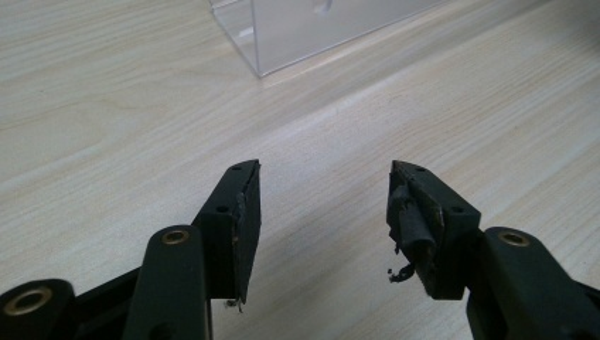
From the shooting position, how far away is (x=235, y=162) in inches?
5.65

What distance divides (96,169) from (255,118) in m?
0.08

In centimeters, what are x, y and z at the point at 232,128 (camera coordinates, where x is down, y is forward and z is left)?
(-2.1, 15.2, 3.3)

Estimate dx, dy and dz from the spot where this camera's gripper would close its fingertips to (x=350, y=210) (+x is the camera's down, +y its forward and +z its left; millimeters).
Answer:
(10, 21, -12)

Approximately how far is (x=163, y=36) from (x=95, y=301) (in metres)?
0.16

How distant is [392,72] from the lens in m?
0.17

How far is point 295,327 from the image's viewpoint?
0.370 ft

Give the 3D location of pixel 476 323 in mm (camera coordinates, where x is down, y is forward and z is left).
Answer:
(34, 68, -39)

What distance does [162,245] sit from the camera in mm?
64

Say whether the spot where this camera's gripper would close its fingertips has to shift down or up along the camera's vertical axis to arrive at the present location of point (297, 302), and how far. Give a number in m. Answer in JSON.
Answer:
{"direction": "down", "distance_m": 0.043}

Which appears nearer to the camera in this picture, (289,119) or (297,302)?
(297,302)

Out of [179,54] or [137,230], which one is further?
[179,54]

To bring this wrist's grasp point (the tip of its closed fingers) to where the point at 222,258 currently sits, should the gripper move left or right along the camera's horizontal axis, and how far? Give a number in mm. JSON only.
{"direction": "left", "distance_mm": 28}

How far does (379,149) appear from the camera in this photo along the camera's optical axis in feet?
0.49

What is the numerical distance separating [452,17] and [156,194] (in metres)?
0.20

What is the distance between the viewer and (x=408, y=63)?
0.18m

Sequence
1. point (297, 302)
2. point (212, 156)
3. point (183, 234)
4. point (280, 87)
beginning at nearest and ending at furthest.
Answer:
point (183, 234) → point (297, 302) → point (212, 156) → point (280, 87)

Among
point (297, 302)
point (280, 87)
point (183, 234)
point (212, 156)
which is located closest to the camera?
point (183, 234)

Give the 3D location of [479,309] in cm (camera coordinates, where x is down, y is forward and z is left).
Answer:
(3.1, 6.7, -3.9)

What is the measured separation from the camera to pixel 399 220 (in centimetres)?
8.3

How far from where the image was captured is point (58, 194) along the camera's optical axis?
0.436 feet

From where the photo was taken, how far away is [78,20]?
7.18 inches

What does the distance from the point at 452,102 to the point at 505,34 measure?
0.07 m

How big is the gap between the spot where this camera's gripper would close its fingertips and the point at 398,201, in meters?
0.03

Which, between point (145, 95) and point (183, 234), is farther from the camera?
point (145, 95)

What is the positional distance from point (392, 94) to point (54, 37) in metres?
0.20

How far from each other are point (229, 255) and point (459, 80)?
16.3cm
